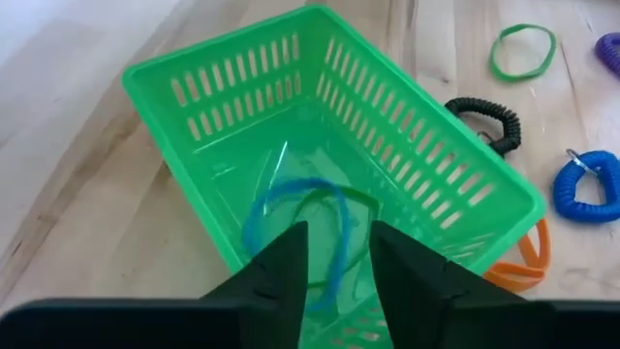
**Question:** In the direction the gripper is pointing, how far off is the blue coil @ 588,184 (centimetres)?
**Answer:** That'd be 8.7 centimetres.

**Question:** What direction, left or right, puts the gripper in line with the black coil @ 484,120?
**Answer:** Right, no doubt.

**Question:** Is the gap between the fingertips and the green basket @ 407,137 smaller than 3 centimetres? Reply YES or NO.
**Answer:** NO

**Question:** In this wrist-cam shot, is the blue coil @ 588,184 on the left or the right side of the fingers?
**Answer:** Right, no doubt.

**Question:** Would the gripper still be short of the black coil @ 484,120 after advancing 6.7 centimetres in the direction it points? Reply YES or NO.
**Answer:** YES

